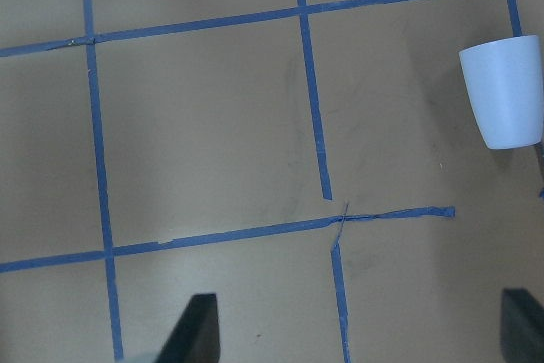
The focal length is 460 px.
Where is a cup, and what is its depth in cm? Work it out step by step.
Position in the image: (503, 68)
Edges: (498, 40), (515, 147)
Size in the image = √((515 − 498)² + (147 − 40)²) = 108 px
Physical size ≈ 10.7 cm
Depth = focal length × physical size / size in the image = 460 × 10.7 / 108 = 45.6 cm
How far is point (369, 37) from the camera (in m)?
0.523
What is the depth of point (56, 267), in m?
0.503
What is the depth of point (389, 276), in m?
0.502
